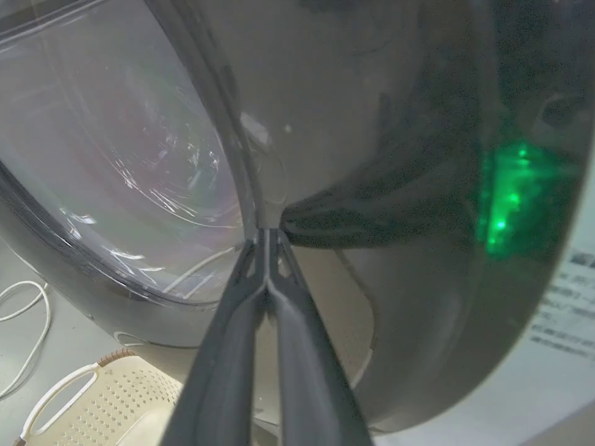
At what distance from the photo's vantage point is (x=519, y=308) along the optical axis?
0.111 meters

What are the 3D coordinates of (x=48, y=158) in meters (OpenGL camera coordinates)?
(-0.230, 0.060, -0.252)

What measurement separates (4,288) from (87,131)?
794 millimetres

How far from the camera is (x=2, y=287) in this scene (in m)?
0.693

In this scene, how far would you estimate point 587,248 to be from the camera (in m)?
0.091

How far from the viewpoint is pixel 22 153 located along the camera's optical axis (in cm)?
25.3

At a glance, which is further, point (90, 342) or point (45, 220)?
point (90, 342)

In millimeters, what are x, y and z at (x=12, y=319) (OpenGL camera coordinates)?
(-668, -228, -624)

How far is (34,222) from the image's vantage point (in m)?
0.282

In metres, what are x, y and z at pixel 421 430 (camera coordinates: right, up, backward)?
(0.073, -0.122, -0.185)

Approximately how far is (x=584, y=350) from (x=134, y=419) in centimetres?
58.9

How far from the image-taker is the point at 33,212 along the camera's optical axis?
0.921ft

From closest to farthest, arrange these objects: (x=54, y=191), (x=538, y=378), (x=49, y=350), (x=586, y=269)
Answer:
(x=586, y=269), (x=538, y=378), (x=54, y=191), (x=49, y=350)

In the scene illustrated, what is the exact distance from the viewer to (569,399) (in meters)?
0.133

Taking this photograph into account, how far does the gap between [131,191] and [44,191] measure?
0.112m

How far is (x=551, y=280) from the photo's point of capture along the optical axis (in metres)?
0.102

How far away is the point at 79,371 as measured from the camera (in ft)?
1.249

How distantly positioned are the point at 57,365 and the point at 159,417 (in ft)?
0.856

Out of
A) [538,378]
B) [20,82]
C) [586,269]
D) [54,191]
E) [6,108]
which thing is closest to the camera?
[586,269]

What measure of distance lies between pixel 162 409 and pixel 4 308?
20.65 inches

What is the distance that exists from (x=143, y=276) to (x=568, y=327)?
293 millimetres

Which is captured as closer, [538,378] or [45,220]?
[538,378]

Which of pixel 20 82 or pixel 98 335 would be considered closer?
pixel 20 82
